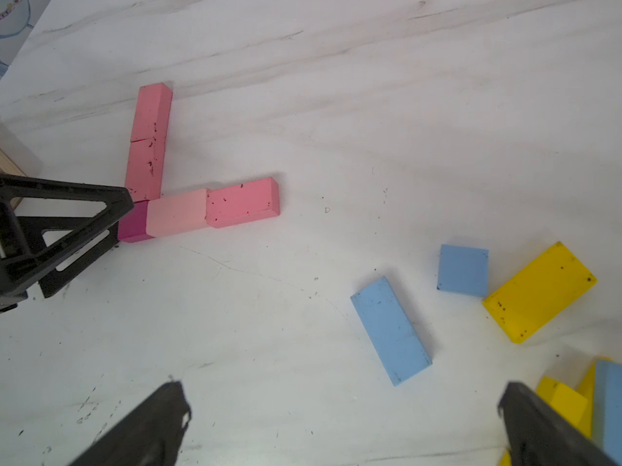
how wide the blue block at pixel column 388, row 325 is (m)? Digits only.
0.029
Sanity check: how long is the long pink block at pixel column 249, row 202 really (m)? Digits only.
0.064
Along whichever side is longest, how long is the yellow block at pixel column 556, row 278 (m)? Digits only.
0.062
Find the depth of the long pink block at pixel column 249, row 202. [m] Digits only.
0.270
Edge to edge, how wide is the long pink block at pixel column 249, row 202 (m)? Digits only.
0.032
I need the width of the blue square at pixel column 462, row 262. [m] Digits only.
0.031
